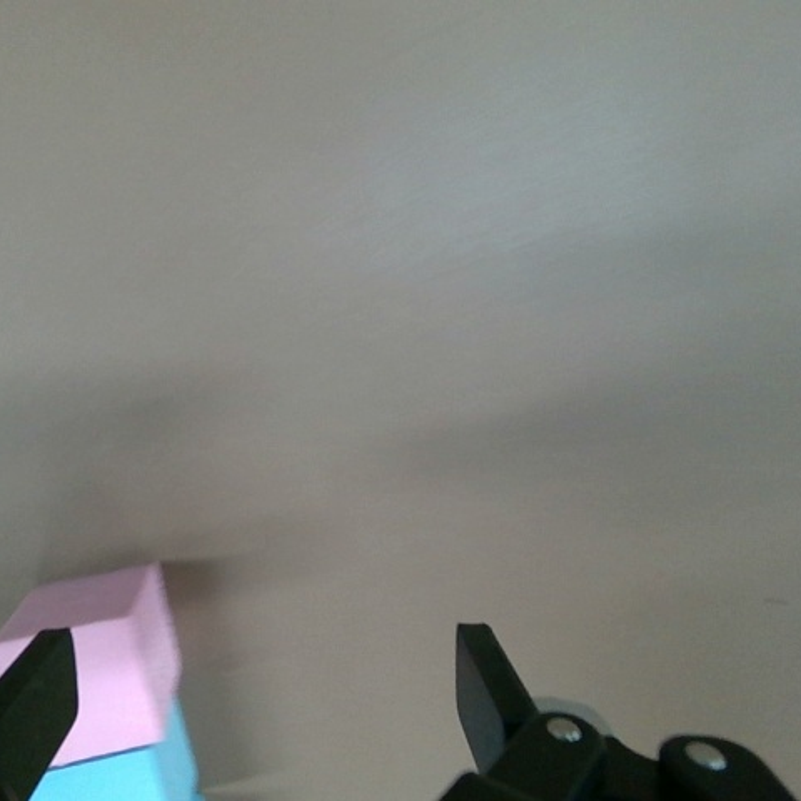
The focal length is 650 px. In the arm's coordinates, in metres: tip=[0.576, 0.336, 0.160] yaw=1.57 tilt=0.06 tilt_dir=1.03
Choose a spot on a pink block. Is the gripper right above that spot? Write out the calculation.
Pink block: pixel (117, 616)
Spot straight below the gripper: (268, 476)
Gap right in the image ~ -0.064 m
Gap up in the image ~ -0.043 m
Image right, in the arm's axes = (cos(yaw), sin(yaw)) = (cos(1.57), sin(1.57)) = (0.001, 1.000)
Image up, in the arm's axes = (-sin(yaw), cos(yaw)) = (-1.000, 0.001)
Move = gap right * image right + gap up * image up = -0.064 * (0.001, 1.000) + (-0.043) * (-1.000, 0.001) = (0.043, -0.064) m
Goal = tip + move = (0.576, 0.336) + (0.043, -0.064) = (0.619, 0.272) m
Length of the move = sqrt(0.043**2 + (-0.064)**2) = 0.077 m
Lined up (within 0.02 m)? 0.077 >= 0.02, so no
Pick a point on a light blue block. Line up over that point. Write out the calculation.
Light blue block: pixel (159, 771)
Spot straight below the gripper: (268, 476)
Gap right in the image ~ -0.051 m
Gap up in the image ~ -0.119 m
Image right, in the arm's axes = (cos(yaw), sin(yaw)) = (cos(1.57), sin(1.57)) = (0.001, 1.000)
Image up, in the arm's axes = (-sin(yaw), cos(yaw)) = (-1.000, 0.001)
Move = gap right * image right + gap up * image up = -0.051 * (0.001, 1.000) + (-0.119) * (-1.000, 0.001) = (0.119, -0.051) m
Goal = tip + move = (0.576, 0.336) + (0.119, -0.051) = (0.695, 0.285) m
Length of the move = sqrt(0.119**2 + (-0.051)**2) = 0.129 m
Lined up before the move (within 0.02 m)? 0.129 >= 0.02, so no
